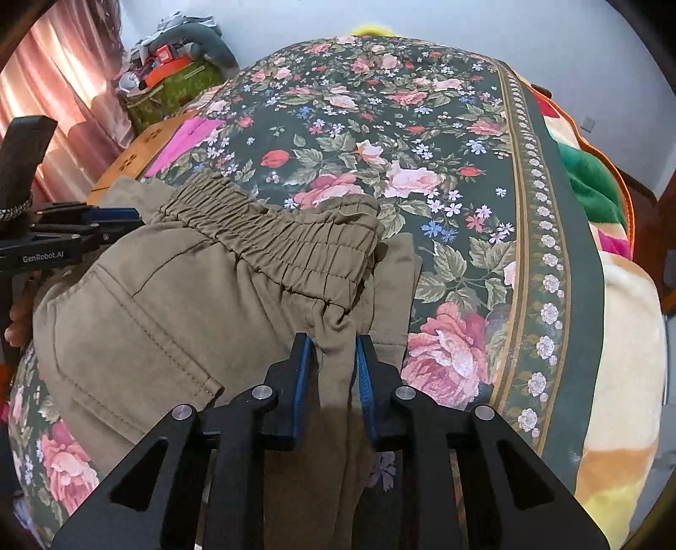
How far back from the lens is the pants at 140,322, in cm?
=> 11.8 cm.
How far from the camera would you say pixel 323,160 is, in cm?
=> 23.4 cm.
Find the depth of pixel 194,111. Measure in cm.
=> 64.4 cm.
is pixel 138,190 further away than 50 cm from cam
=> Nope.
